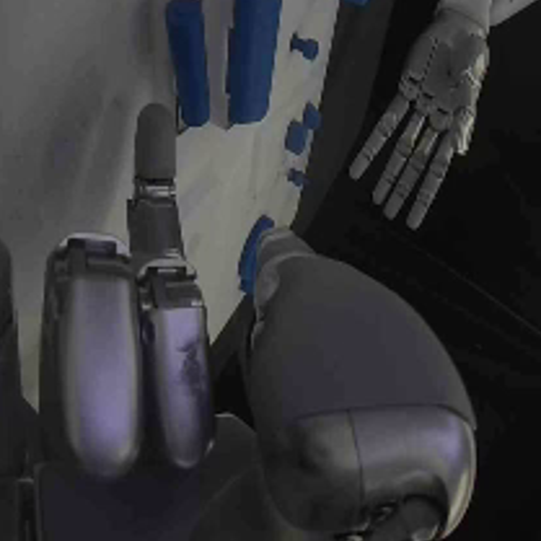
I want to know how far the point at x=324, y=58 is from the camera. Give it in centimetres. It's 34.1 centimetres away.
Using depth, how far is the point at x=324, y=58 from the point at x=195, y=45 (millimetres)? Straight line: 258 millimetres.
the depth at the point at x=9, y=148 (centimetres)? Somewhere near 9.2 centimetres.
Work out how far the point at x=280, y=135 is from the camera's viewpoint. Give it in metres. Around 0.318 metres.
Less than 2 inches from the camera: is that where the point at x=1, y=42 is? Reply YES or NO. NO
